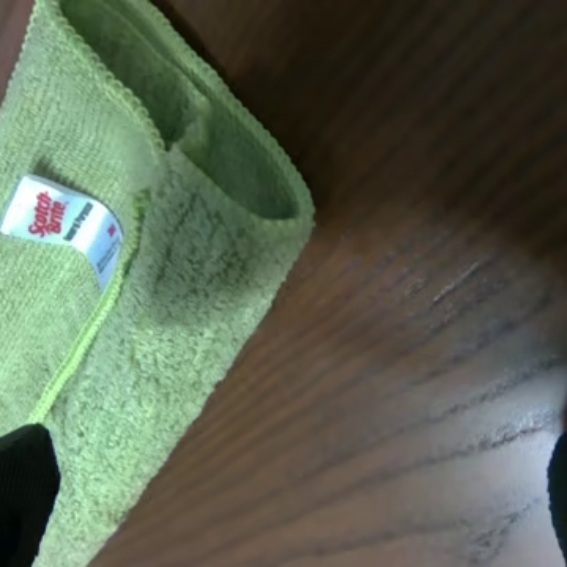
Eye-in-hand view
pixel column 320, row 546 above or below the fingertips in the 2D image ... Below
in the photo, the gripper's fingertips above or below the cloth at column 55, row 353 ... Below
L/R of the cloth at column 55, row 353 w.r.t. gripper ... Left
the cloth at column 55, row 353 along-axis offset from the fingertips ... 0.074 metres
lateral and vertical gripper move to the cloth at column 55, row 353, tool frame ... 0.082 metres left, 0.023 metres down
